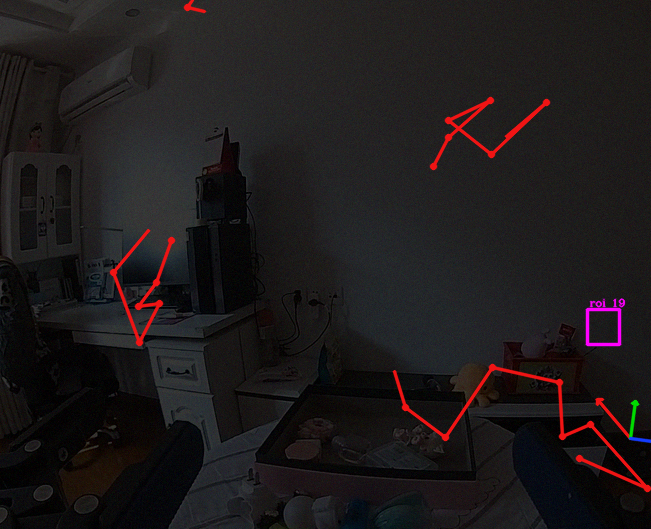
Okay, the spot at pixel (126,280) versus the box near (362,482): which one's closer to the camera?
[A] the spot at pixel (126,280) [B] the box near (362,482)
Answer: B
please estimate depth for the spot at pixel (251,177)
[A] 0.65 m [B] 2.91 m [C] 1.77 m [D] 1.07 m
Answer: C
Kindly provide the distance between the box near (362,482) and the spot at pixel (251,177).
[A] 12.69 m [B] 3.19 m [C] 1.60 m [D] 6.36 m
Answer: C
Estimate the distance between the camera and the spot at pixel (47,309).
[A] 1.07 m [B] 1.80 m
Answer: B
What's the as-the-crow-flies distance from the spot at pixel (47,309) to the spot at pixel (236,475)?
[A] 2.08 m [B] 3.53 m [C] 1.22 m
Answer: A
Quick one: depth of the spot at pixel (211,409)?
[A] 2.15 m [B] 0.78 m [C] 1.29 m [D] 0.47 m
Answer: C
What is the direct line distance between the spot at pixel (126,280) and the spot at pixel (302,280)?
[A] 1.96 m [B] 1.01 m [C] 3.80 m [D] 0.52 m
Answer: B
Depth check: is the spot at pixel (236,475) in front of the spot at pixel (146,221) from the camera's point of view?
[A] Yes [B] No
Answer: A
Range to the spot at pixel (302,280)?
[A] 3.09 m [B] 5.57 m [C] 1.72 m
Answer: C
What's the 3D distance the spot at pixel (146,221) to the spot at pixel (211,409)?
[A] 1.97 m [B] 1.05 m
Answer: B
